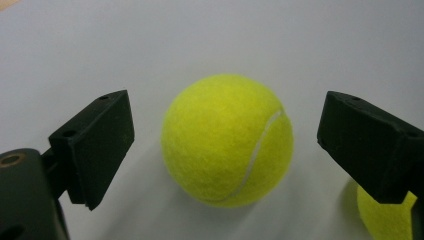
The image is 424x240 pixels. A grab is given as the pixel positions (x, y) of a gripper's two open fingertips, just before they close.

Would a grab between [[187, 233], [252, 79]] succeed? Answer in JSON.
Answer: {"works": true}

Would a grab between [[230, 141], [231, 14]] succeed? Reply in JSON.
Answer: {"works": false, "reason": "finger_hits_object"}

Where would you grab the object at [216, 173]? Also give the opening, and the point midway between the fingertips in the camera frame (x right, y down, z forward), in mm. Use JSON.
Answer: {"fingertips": [[163, 93], [285, 201]], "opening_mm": 82, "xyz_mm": [5, 13, 110]}

